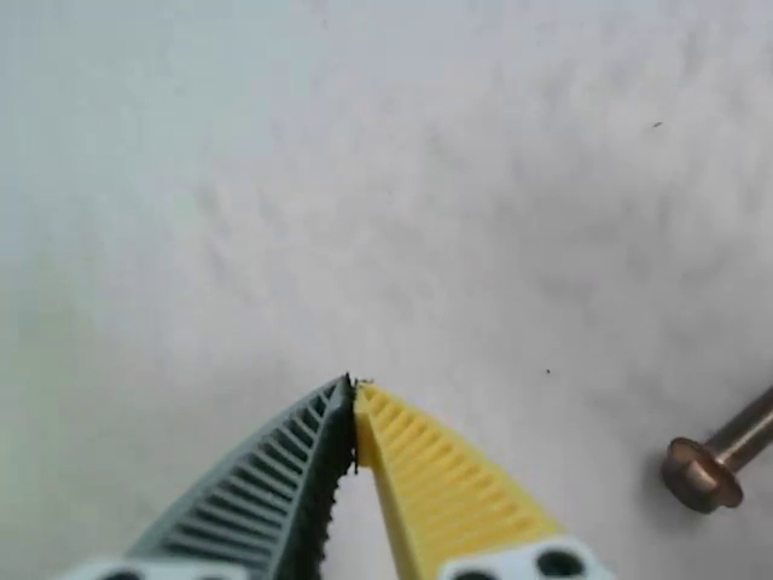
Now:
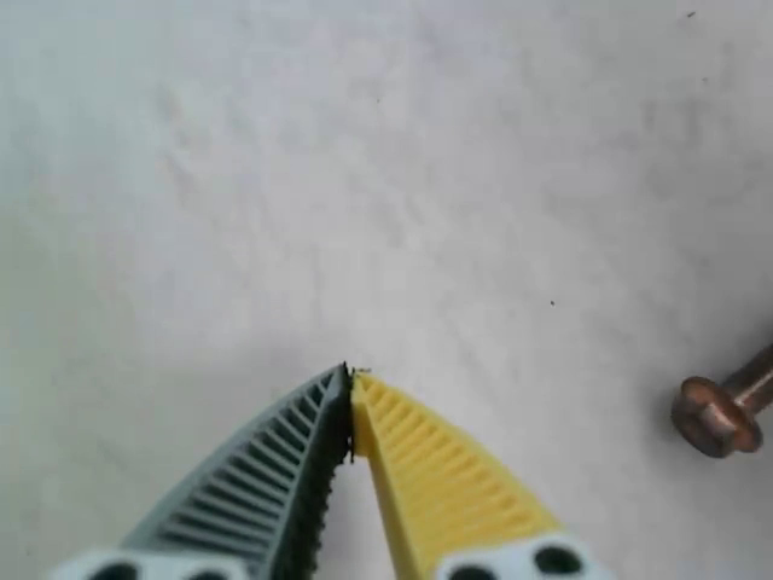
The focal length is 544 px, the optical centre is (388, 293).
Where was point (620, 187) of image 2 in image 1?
[603, 266]
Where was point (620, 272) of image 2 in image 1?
[607, 342]
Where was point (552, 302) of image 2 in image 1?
[548, 370]
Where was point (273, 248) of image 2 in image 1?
[294, 320]
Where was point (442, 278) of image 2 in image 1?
[446, 347]
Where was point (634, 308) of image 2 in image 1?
[622, 375]
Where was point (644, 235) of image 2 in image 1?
[627, 308]
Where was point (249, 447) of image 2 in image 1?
on the gripper
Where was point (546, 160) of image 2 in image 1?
[537, 242]
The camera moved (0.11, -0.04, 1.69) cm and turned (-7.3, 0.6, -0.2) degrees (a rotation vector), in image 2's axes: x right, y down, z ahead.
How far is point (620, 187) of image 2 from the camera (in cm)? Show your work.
Same point in image 1: (603, 266)
Lens distortion: small
Without the rotation = (603, 266) rotated by (7.3, -0.6, 0.2) degrees = (600, 197)
Shift in x = 600 - 620 = -20 px
Pixels from centre = 600 - 388 = 212 px
Depth = (focal length * move right - pixels from centre * move ahead) / shift = (544 * 0.11 - 212 * 1.69) / (-20) = (59.84 - 358.28) / (-20) = -298.44 / (-20) = 14.9 cm
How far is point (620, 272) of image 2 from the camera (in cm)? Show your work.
Same point in image 1: (607, 342)
Lens distortion: small
Without the rotation = (607, 342) rotated by (7.3, -0.6, 0.2) degrees = (600, 273)
Shift in x = 600 - 620 = -20 px
Pixels from centre = 600 - 388 = 212 px
Depth = (focal length * move right - pixels from centre * move ahead) / shift = (544 * 0.11 - 212 * 1.69) / (-20) = (59.84 - 358.28) / (-20) = -298.44 / (-20) = 14.9 cm
